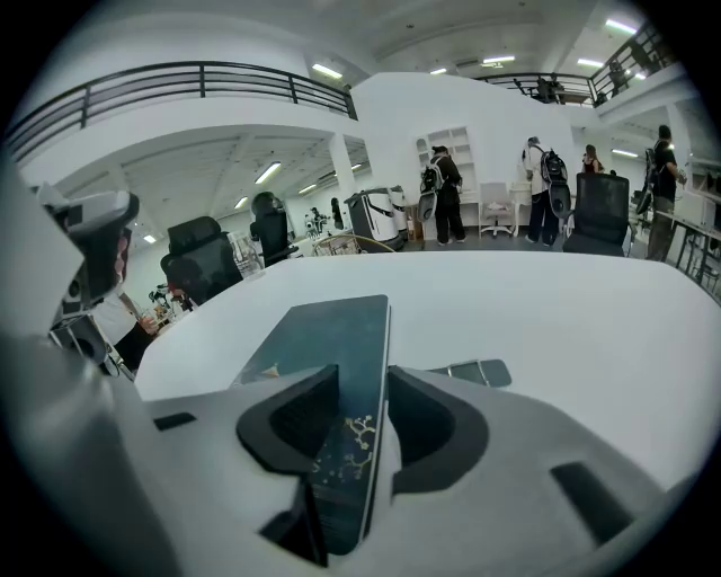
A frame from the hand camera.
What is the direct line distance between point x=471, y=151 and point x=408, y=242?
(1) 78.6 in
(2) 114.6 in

(1)

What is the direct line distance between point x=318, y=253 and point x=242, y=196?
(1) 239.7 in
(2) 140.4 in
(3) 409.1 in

(2)

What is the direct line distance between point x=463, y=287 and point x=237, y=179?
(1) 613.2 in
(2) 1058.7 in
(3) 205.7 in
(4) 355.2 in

(3)

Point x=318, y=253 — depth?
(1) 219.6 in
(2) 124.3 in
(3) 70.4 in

(2)

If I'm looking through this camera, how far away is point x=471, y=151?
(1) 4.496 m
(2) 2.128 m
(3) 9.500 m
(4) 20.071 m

(2)

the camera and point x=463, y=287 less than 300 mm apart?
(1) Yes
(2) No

(1)

